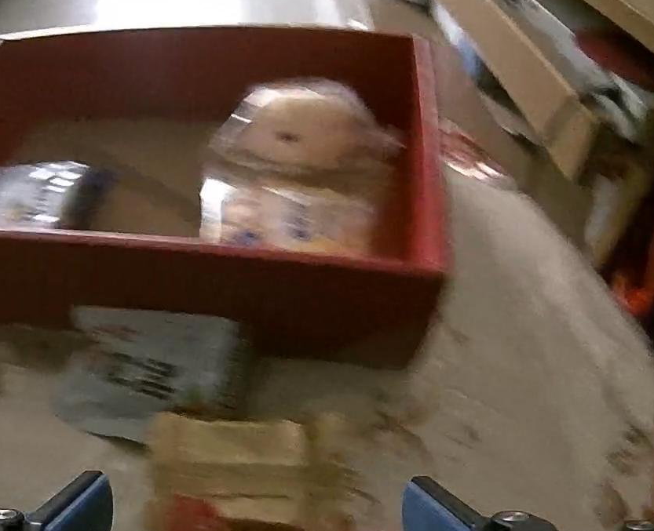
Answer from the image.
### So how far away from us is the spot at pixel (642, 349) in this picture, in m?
0.271 m.

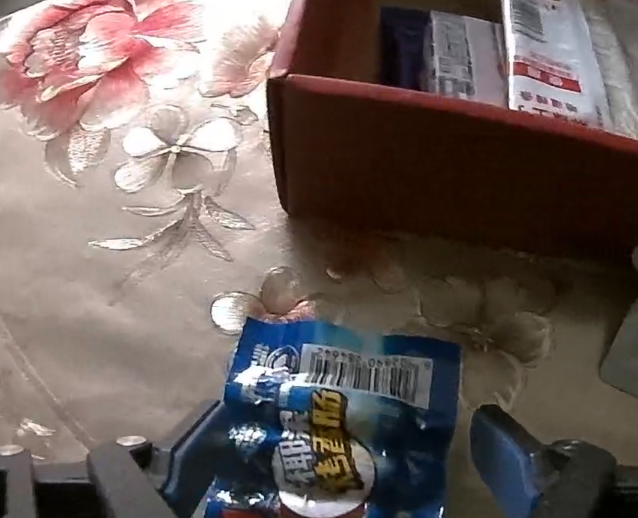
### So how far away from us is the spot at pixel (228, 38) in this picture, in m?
0.229 m.

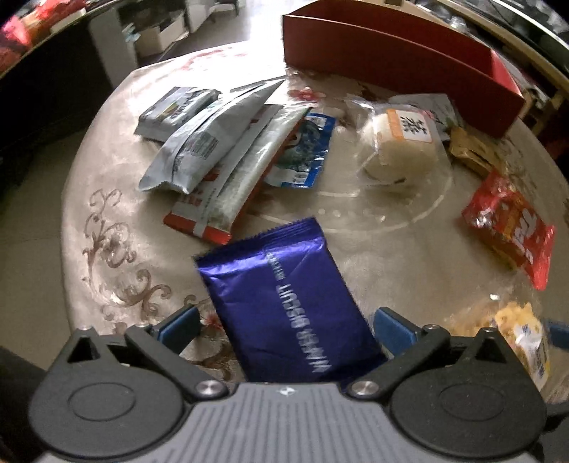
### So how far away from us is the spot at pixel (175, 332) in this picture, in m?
0.106 m.

